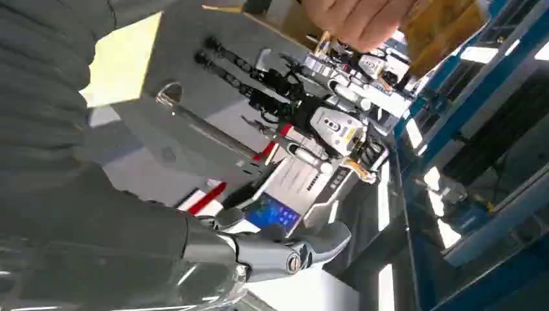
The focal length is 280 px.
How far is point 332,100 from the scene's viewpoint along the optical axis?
231.3 cm

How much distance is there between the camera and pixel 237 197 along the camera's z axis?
1387 mm

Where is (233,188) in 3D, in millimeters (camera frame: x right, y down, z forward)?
(-215, 161, 1447)

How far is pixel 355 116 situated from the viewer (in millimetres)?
2166

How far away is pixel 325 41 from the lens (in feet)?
8.15

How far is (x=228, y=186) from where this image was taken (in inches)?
57.18

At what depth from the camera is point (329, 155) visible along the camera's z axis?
2225 millimetres

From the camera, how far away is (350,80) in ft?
14.56

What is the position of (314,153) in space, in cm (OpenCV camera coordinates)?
(30.5, -2.9, 219.3)

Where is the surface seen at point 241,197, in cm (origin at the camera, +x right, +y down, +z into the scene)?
(-16.2, 19.2, 135.9)

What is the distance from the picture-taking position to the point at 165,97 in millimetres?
2073

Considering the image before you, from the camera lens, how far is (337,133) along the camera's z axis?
2.07 metres
